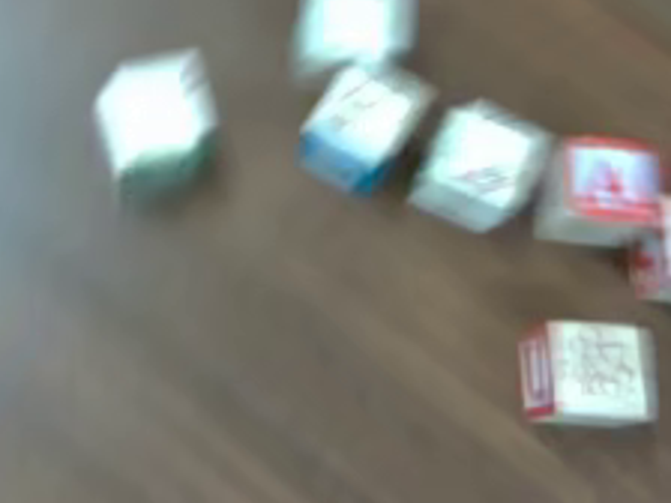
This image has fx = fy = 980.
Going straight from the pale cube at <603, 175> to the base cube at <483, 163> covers 1.6 inches.
